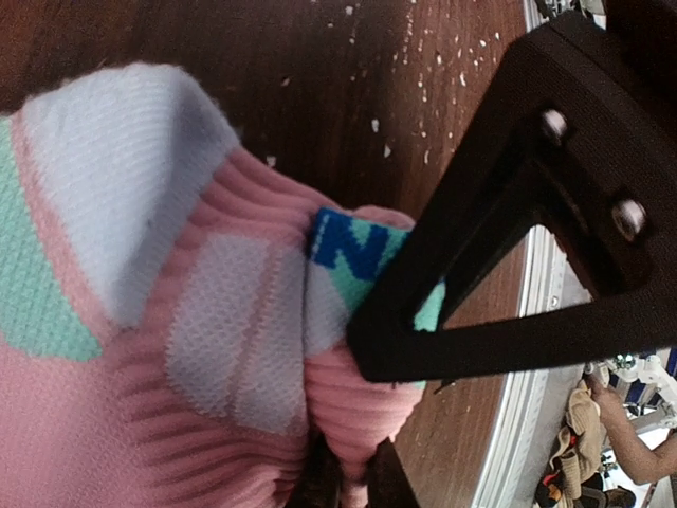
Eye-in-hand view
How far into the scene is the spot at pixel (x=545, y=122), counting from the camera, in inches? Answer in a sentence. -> The spot at pixel (x=545, y=122) lies at roughly 2.2 inches from the camera.
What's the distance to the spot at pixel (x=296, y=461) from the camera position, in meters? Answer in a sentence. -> From the lens, the spot at pixel (x=296, y=461) is about 0.078 meters away.
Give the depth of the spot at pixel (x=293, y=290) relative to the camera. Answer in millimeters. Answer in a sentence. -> The distance between the lens and the spot at pixel (x=293, y=290) is 74 millimeters.
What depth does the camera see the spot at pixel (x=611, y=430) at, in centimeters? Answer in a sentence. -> The z-distance from the camera to the spot at pixel (x=611, y=430) is 53.0 centimeters.
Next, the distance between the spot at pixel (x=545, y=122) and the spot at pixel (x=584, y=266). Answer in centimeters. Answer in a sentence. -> The Euclidean distance from the spot at pixel (x=545, y=122) to the spot at pixel (x=584, y=266) measures 4.6 centimeters.
